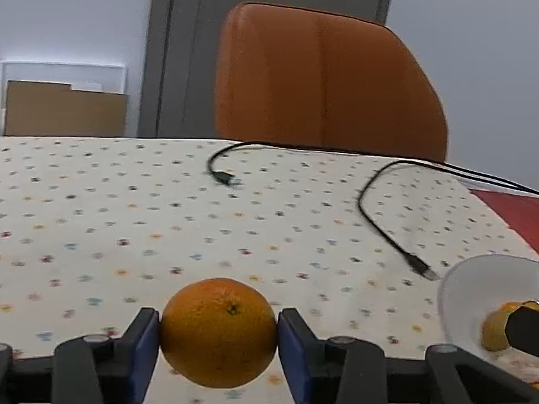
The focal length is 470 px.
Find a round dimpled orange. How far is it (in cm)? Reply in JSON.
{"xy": [218, 332], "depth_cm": 13.3}
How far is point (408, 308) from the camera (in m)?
0.309
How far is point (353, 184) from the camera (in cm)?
47.7
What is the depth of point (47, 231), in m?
0.325
